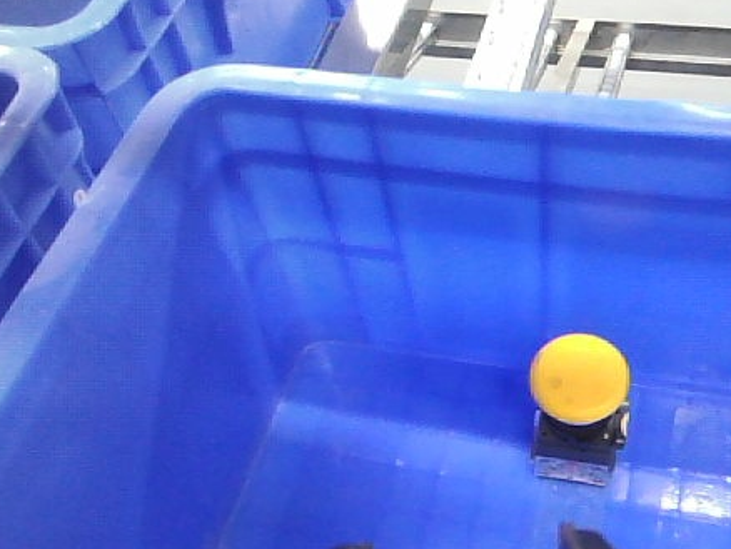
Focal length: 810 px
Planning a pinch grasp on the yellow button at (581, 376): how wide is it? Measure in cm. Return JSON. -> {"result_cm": 3.7}
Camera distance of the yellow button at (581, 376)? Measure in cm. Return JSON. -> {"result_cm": 30.8}
